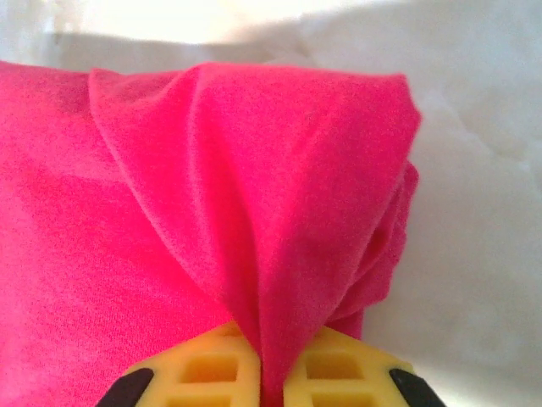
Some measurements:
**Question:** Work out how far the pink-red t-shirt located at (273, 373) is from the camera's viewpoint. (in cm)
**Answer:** 6.5 cm

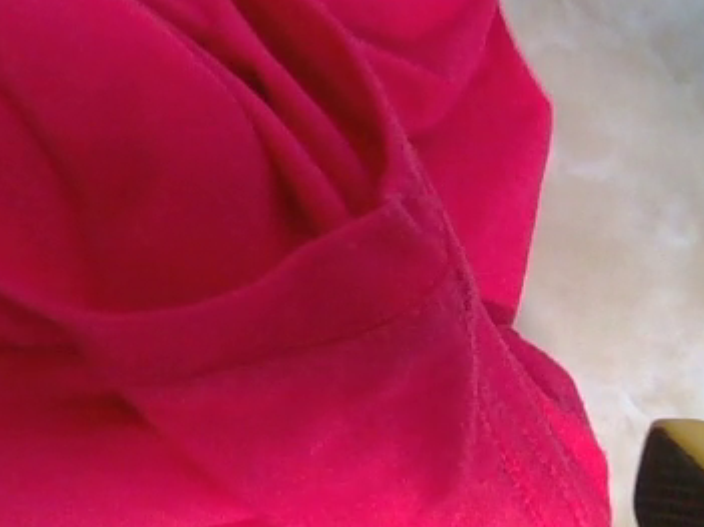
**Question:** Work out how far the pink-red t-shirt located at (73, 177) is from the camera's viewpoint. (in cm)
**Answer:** 13.7 cm

